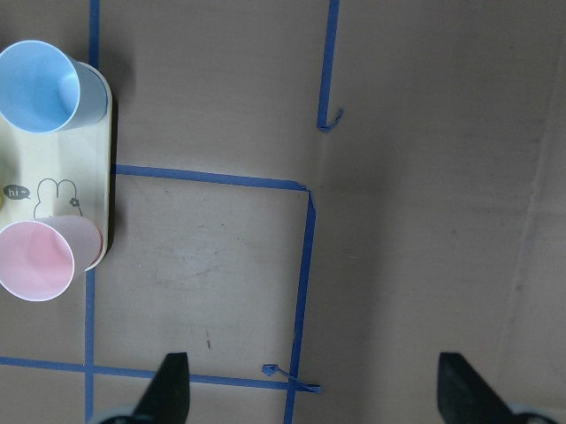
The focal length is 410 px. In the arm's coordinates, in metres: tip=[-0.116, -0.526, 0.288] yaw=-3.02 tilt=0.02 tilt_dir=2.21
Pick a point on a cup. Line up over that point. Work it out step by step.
Cup: pixel (46, 252)
Spot straight below the gripper: (295, 230)
Gap right in the picture ~ -0.265 m
Gap up in the picture ~ -0.014 m
Picture right, in the arm's axes = (cos(yaw), sin(yaw)) = (cos(-3.02), sin(-3.02)) = (-0.993, -0.121)
Picture up, in the arm's axes = (-sin(yaw), cos(yaw)) = (0.121, -0.993)
Move = gap right * picture right + gap up * picture up = -0.265 * (-0.993, -0.121) + (-0.014) * (0.121, -0.993) = (0.261, 0.046) m
New position = tip + move = (-0.116, -0.526) + (0.261, 0.046) = (0.145, -0.480) m
Distance to move = sqrt(0.261**2 + 0.046**2) = 0.265 m
Lined up to begin with (within 0.02 m)? 0.265 >= 0.02, so no
